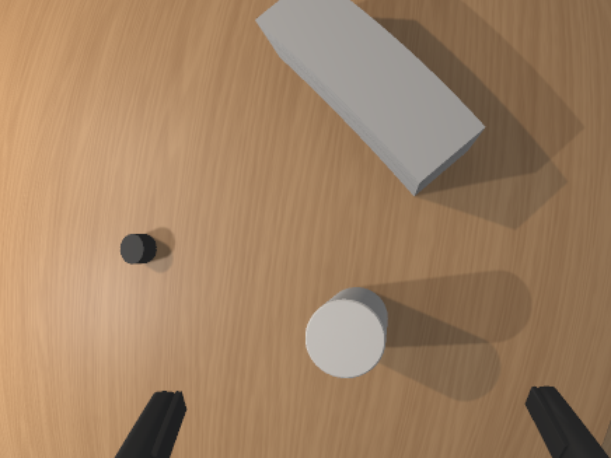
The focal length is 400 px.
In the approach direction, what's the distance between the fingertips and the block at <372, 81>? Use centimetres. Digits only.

11.8

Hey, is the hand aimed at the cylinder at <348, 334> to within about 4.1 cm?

Yep

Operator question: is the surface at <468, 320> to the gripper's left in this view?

Nope

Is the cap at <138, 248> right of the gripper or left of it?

left

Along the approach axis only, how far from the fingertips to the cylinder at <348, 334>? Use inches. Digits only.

2.7

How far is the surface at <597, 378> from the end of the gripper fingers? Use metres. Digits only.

0.193

